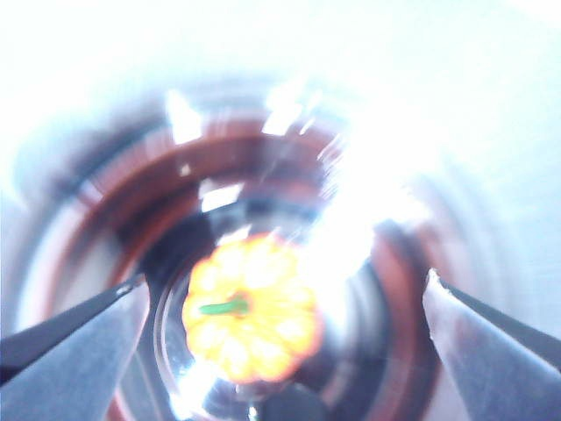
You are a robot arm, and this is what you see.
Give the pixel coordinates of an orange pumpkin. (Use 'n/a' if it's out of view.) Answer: (249, 307)
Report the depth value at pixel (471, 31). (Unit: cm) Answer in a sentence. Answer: The depth of pixel (471, 31) is 41.1 cm.
